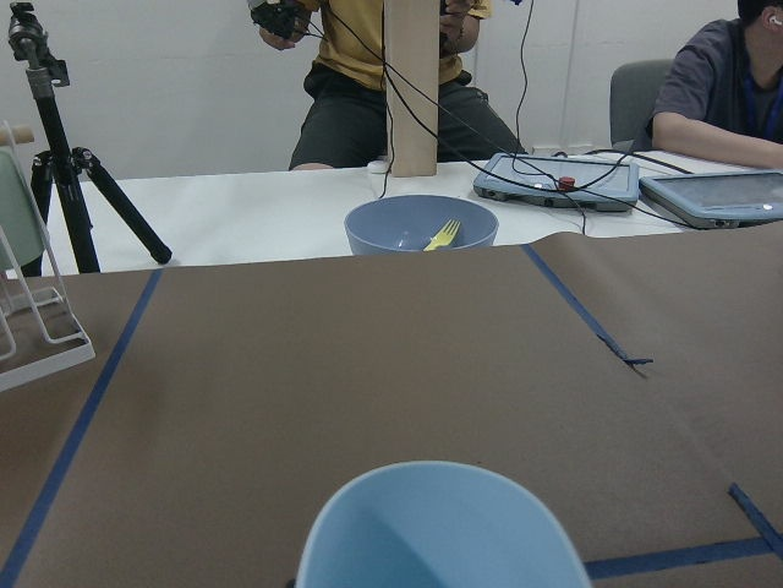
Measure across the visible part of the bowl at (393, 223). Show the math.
Actual span ≈ 19.5 cm
Edges: (345, 227), (495, 218)
Span in pixels = √((495 − 345)² + (227 − 218)²) = 150 px
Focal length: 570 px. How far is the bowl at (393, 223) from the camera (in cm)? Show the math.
Depth = focal length × actual span / span in pixels = 570 × 19.5 / 150 = 74.1 cm
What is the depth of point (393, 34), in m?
1.071
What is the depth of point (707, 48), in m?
1.417
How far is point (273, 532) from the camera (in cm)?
31.4
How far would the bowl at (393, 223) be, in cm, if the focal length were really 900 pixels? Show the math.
Depth = focal length × actual span / span in pixels = 900 × 19.5 / 150 = 117.0 cm
